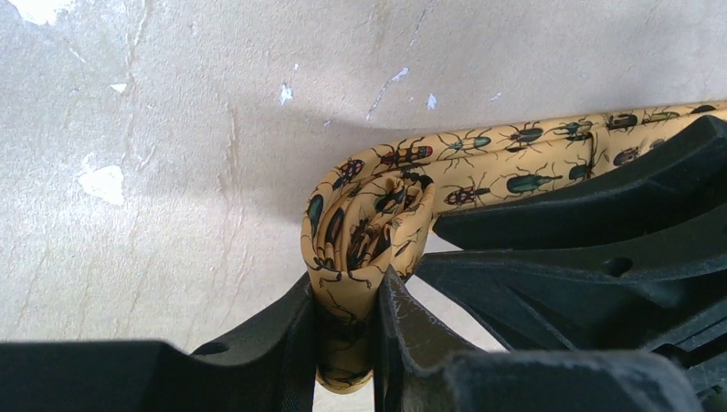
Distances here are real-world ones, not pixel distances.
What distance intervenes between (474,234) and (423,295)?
75mm

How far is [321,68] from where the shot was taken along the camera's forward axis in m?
0.17

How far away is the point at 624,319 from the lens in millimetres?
140

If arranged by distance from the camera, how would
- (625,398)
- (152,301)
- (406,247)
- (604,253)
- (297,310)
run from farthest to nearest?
1. (152,301)
2. (406,247)
3. (604,253)
4. (297,310)
5. (625,398)

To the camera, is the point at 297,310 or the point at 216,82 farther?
the point at 216,82

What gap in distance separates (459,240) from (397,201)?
50 millimetres

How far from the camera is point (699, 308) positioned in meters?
0.12

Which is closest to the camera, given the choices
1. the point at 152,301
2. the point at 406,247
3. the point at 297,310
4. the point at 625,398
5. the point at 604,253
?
the point at 625,398

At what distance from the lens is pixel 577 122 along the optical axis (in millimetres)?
213

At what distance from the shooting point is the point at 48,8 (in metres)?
0.14

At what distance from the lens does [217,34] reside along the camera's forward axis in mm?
156

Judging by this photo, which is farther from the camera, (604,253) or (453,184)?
(453,184)

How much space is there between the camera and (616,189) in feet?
0.50

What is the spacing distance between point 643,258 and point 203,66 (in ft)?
0.57

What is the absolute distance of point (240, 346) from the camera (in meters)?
0.07

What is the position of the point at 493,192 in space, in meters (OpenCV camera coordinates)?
(0.071, -0.007, 0.211)

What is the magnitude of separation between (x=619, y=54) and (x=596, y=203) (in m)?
0.11

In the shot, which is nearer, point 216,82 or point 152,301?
point 216,82

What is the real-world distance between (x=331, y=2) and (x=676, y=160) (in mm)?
147

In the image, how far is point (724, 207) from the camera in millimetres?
112

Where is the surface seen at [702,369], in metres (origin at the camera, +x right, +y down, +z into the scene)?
(0.111, 0.053, 0.124)

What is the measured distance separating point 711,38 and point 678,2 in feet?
0.13

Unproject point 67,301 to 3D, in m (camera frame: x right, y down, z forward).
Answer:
(-0.137, 0.044, 0.184)
